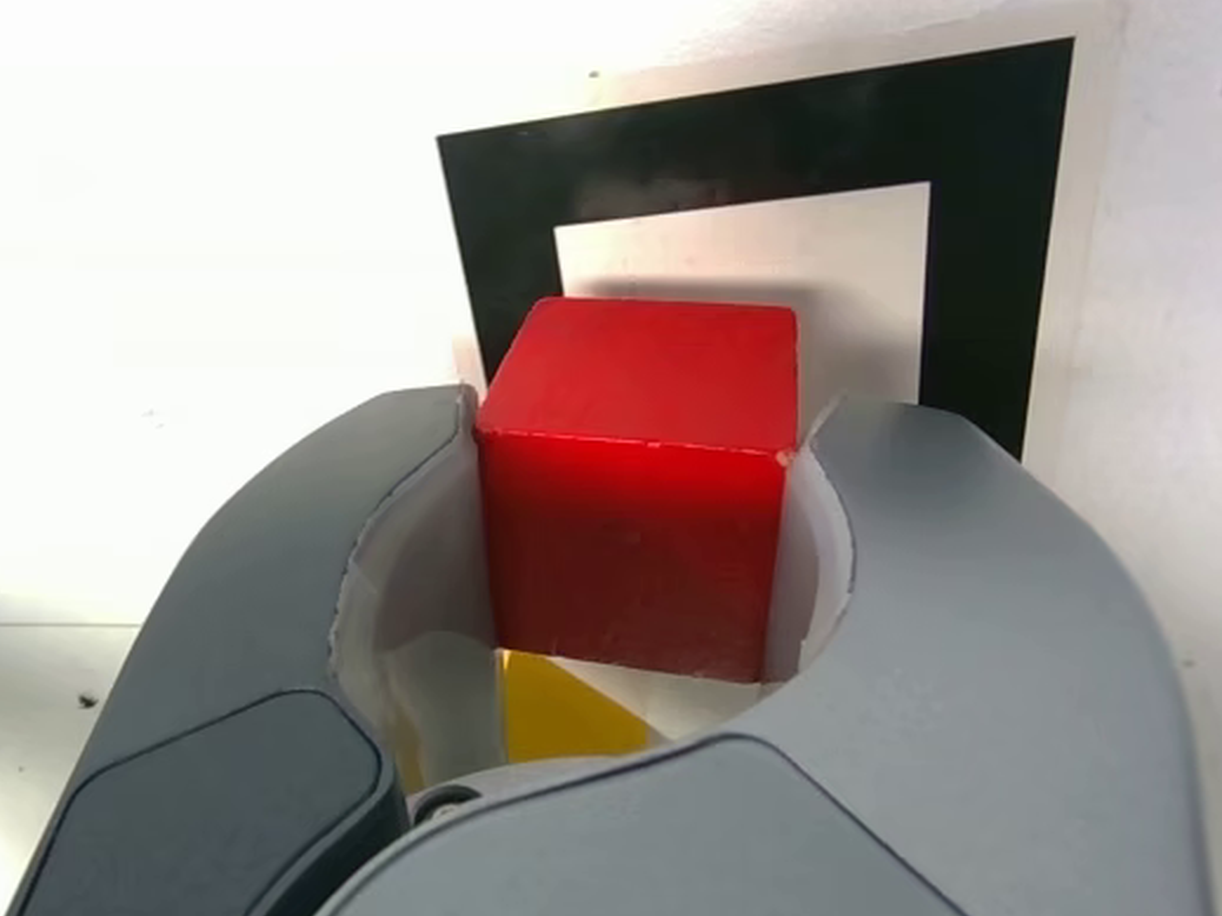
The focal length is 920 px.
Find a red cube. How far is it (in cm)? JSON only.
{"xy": [639, 420], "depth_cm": 11.8}
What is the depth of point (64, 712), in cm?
27.1
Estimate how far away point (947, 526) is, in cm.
8.5
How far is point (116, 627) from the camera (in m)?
0.245
